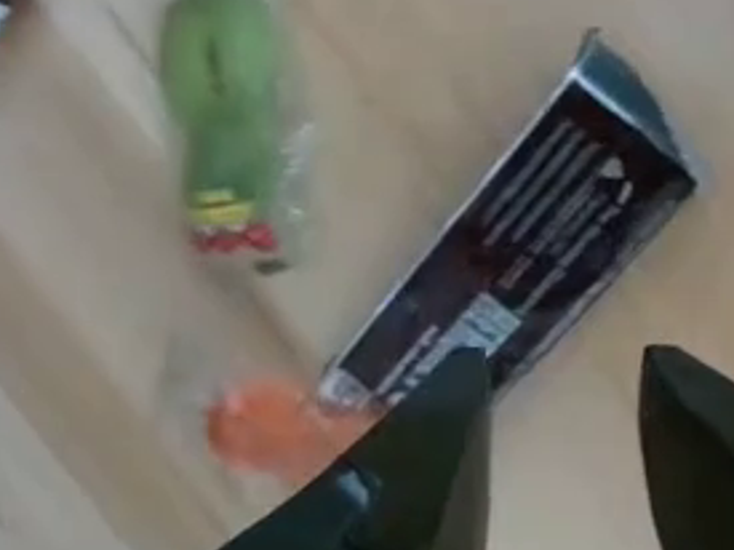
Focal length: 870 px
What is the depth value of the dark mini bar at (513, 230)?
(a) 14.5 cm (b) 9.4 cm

a

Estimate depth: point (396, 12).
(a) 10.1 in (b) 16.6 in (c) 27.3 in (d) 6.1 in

d

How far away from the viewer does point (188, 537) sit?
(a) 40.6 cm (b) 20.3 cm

b

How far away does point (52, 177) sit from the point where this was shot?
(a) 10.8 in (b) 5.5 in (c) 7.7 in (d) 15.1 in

c

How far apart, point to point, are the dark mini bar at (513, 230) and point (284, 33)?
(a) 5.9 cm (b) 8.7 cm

a

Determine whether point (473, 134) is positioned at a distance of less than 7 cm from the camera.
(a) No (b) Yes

a

